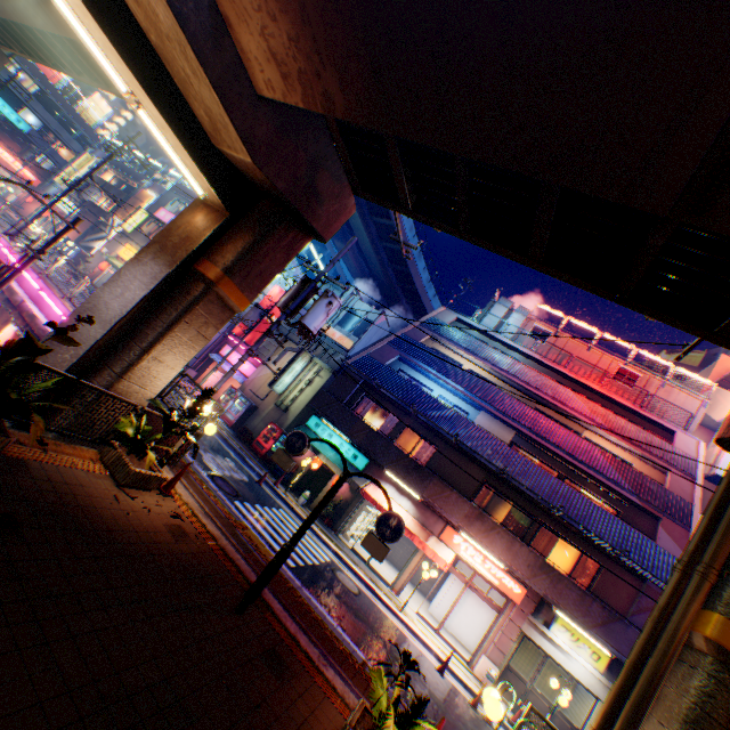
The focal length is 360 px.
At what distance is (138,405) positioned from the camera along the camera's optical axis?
8.52 metres

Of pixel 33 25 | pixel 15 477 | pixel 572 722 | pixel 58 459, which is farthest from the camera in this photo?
pixel 572 722

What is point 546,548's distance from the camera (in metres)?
16.7

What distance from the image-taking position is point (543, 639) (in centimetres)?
1477

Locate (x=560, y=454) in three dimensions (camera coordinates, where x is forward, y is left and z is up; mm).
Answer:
(18547, -9940, -4550)

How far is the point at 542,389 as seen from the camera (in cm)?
2239

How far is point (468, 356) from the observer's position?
24.3 meters

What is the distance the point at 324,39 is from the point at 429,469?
1755cm

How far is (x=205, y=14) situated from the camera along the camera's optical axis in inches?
229

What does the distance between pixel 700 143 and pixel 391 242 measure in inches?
1588

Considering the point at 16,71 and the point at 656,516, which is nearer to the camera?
the point at 656,516

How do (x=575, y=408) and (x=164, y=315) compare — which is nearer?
(x=164, y=315)

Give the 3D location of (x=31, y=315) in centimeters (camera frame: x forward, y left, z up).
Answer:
(1363, 1246, 185)

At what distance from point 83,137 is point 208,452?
6498 centimetres

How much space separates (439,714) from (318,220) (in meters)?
14.0

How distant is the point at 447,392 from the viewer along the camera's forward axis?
73.4ft

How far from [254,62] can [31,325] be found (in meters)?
13.3

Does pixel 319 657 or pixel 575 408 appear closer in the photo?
pixel 319 657

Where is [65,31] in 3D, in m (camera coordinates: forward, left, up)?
(10.98, 9.00, 10.03)

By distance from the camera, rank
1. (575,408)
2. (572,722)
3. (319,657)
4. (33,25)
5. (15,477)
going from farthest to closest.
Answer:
1. (575,408)
2. (572,722)
3. (33,25)
4. (319,657)
5. (15,477)

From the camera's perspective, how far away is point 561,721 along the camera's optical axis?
45.3 feet

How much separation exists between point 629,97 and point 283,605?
33.6ft

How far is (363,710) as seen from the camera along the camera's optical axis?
606cm
